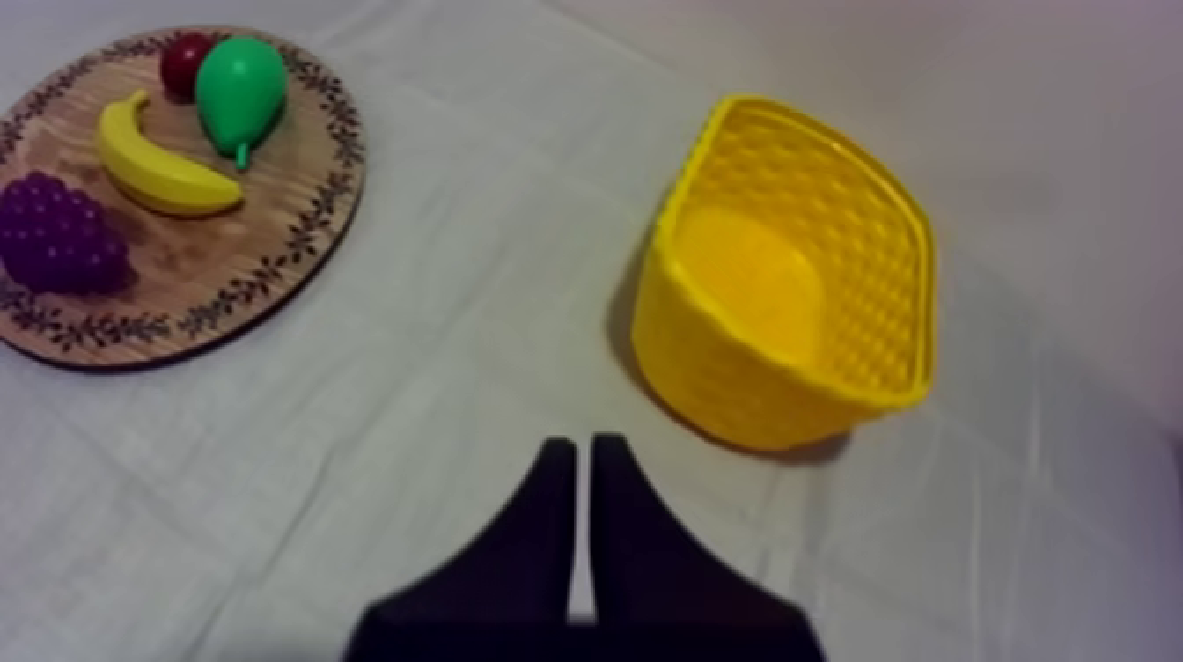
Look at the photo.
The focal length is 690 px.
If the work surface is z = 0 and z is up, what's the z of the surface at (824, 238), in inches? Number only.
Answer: 1.2
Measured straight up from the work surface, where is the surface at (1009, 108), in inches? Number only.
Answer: 5.8
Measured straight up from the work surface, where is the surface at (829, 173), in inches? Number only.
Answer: 2.9
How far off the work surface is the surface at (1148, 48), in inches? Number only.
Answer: 11.2
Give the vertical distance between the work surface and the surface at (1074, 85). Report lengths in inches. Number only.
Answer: 8.1
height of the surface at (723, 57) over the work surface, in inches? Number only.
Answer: 1.2
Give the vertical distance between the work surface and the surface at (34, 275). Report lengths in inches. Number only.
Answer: 1.0
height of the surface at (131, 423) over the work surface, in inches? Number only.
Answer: 0.0
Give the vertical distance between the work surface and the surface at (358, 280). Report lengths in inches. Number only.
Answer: 0.0
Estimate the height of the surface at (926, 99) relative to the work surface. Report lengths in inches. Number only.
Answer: 4.1
